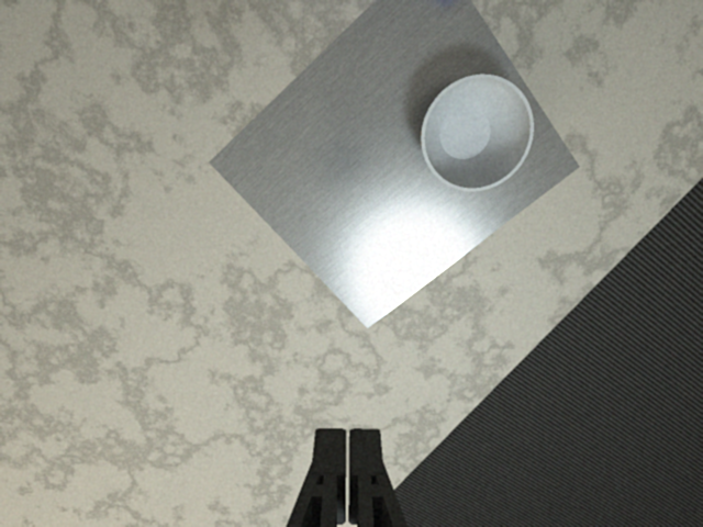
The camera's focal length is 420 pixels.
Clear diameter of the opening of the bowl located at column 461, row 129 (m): 0.091 meters
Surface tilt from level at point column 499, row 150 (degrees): 54°
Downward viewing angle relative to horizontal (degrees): 70°
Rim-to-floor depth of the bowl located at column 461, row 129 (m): 0.040 meters
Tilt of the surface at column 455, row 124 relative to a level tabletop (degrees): 0°
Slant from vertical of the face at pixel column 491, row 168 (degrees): 30°
